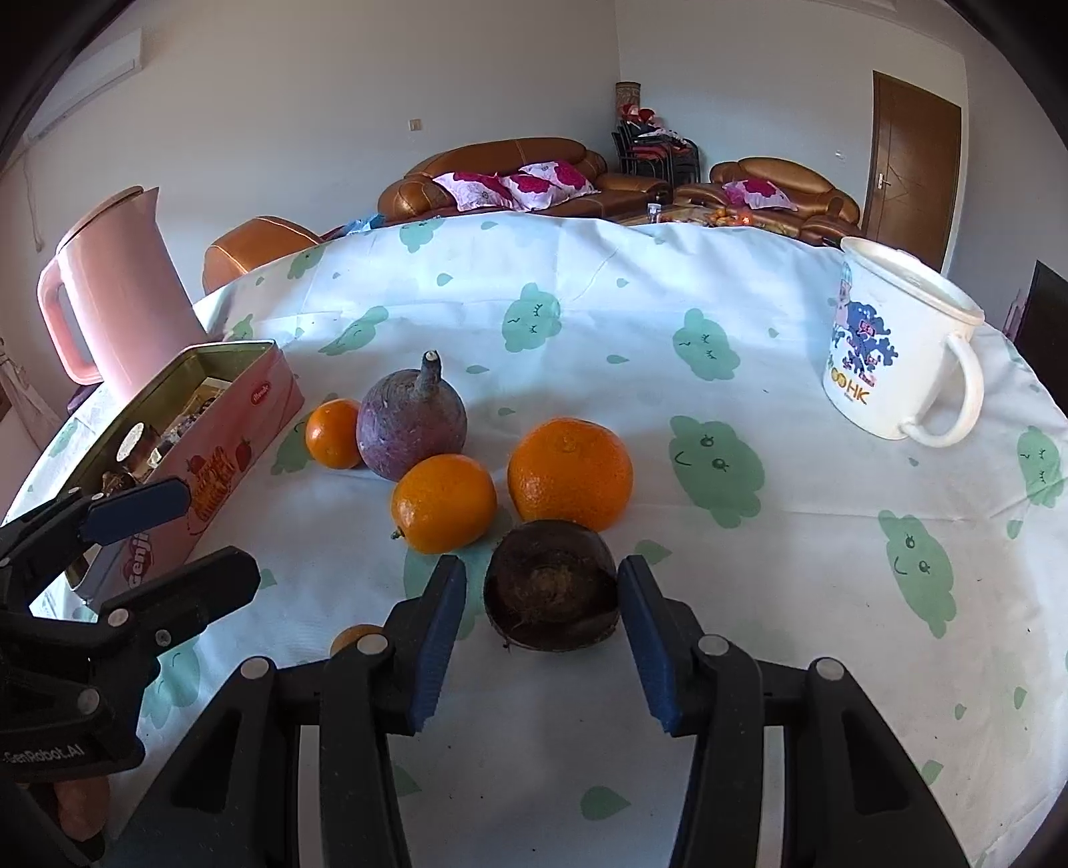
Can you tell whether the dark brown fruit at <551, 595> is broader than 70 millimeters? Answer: No.
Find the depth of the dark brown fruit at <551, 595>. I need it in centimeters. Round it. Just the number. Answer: 10
